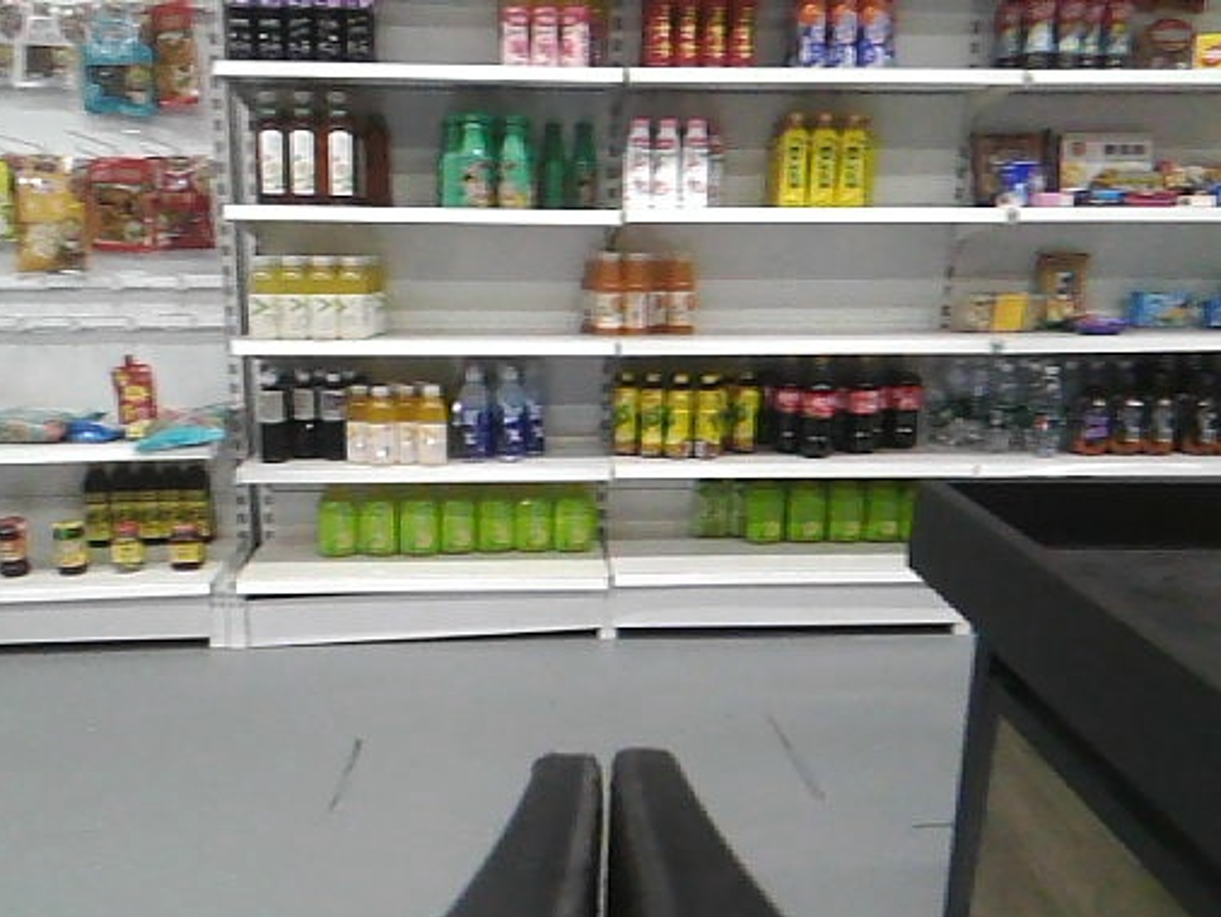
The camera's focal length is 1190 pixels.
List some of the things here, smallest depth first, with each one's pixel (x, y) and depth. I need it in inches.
- yellow bottle: [790, 172]; 107.5 in
- yellow bottle: [824, 172]; 107.7 in
- yellow bottle: [853, 189]; 108.4 in
- small tin can: [71, 553]; 110.0 in
- green bottle: [553, 179]; 111.6 in
- red snack bag: [184, 199]; 112.0 in
- green bottle: [582, 187]; 113.1 in
- green bottle: [336, 529]; 114.6 in
- green bottle: [418, 532]; 115.2 in
- green bottle: [457, 507]; 115.4 in
- green bottle: [493, 505]; 115.7 in
- green bottle: [534, 510]; 116.1 in
- green bottle: [575, 507]; 116.4 in
- green bottle: [766, 503]; 119.4 in
- green bottle: [807, 500]; 119.6 in
- green bottle: [845, 498]; 119.8 in

